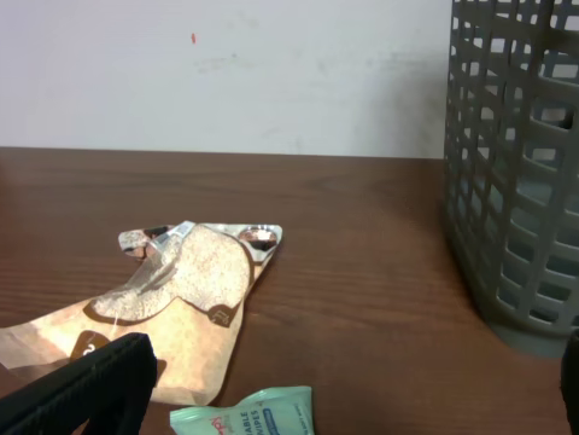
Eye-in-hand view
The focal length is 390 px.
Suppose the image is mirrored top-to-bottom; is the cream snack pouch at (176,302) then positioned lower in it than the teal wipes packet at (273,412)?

yes

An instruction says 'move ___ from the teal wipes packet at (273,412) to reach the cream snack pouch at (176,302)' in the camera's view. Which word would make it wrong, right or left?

right

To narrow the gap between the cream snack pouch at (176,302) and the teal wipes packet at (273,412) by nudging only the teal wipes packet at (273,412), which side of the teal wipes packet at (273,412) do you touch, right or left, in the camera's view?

right

